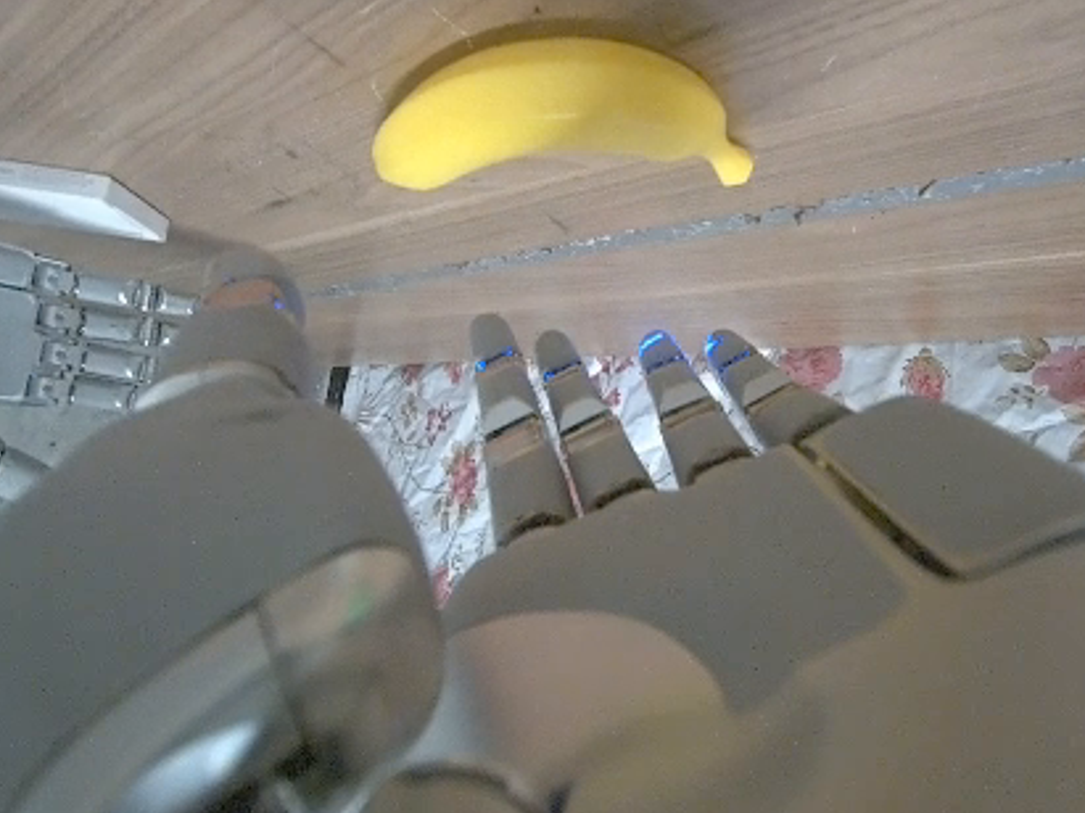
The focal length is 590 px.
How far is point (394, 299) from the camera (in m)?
0.54
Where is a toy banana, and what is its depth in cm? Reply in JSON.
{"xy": [537, 96], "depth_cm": 19.6}
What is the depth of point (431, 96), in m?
0.21
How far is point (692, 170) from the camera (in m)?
0.28
